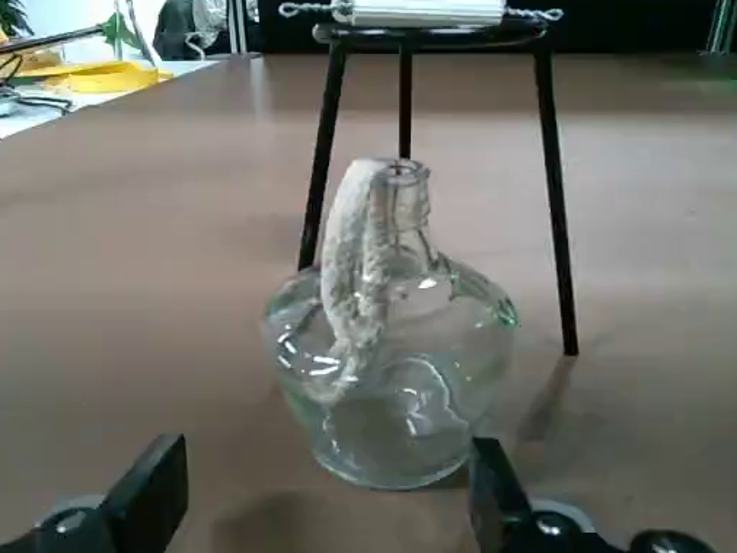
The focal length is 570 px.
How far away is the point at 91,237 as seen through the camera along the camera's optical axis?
0.35 m

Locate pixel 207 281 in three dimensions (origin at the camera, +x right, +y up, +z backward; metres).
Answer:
(-0.085, -0.003, -0.296)

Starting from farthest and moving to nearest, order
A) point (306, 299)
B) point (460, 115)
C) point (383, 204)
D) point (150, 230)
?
1. point (460, 115)
2. point (150, 230)
3. point (306, 299)
4. point (383, 204)

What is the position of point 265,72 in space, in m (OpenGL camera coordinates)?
(-0.204, 0.406, -1.108)

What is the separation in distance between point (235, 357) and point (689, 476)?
0.549 ft

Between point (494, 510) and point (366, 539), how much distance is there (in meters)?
0.06

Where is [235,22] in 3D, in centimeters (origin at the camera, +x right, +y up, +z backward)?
(-32.1, 61.1, -133.9)

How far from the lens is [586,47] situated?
4.133 ft

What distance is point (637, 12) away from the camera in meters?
1.22

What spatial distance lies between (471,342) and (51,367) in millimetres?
175

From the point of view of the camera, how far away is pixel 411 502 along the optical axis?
166 millimetres

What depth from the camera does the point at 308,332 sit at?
0.536 feet

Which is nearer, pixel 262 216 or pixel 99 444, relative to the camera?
pixel 99 444

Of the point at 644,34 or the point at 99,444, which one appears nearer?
the point at 99,444

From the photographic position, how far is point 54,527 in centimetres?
9.8

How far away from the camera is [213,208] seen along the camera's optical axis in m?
0.40

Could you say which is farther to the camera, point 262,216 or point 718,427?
point 262,216

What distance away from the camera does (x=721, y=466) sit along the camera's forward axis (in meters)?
0.18

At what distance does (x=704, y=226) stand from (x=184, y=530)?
0.34m

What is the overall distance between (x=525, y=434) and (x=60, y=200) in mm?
383

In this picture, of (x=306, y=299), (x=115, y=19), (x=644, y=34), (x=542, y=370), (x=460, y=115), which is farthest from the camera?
(x=644, y=34)

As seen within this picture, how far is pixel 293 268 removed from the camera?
1.014ft

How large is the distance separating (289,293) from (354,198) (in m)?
0.05
